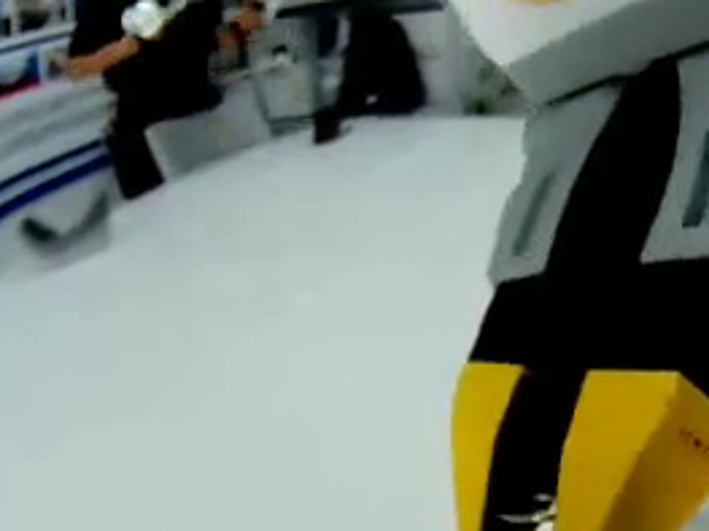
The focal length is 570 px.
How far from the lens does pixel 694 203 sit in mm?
93

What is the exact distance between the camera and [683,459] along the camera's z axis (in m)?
0.078

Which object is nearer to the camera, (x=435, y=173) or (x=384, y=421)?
(x=384, y=421)

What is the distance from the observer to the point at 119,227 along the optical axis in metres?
1.018

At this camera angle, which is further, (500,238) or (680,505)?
(500,238)

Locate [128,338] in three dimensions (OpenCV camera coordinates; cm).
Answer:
(-24.0, 6.4, 56.5)

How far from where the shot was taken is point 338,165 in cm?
114.9

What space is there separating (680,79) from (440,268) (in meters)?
0.479

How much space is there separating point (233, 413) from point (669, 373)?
1.210 ft

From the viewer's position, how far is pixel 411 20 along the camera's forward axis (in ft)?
7.474

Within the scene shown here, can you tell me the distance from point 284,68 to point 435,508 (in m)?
2.452

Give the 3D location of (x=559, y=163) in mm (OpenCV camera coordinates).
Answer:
(51, -28, 139)

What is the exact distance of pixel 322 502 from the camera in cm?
30.8

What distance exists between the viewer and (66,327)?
0.629 m

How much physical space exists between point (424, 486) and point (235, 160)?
1.248 m

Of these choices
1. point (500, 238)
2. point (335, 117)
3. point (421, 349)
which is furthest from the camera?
point (335, 117)

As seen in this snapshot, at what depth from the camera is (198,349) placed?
0.513 metres

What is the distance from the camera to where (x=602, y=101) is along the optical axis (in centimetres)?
13.6

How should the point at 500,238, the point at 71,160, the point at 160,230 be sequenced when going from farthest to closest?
1. the point at 71,160
2. the point at 160,230
3. the point at 500,238

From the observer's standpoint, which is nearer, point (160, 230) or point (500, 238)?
point (500, 238)

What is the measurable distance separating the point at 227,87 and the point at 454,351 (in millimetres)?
1321

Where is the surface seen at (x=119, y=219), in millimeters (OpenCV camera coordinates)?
(-477, -108, 1090)

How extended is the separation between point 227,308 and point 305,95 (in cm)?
208.2
